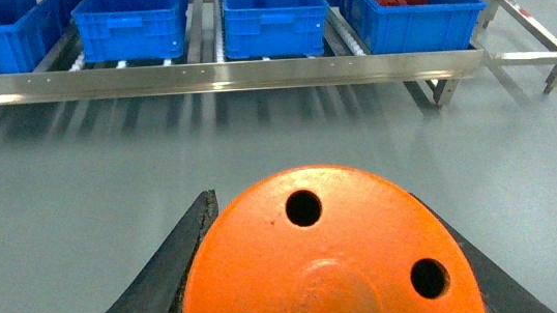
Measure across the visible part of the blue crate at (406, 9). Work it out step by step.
Actual size ~ 50.0 cm
Edges: (342, 13), (486, 5)
Apparent size = sqrt((486 - 342)**2 + (13 - 5)**2) = 144 px
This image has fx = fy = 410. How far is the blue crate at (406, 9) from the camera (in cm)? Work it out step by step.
Depth = focal length * actual size / apparent size = 410 * 50.0 / 144 = 142.4 cm
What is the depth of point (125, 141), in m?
1.56
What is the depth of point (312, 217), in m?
0.07
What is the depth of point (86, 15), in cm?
124.9
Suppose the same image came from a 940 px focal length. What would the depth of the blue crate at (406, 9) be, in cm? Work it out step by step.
Depth = focal length * actual size / apparent size = 940 * 50.0 / 144 = 326.4 cm
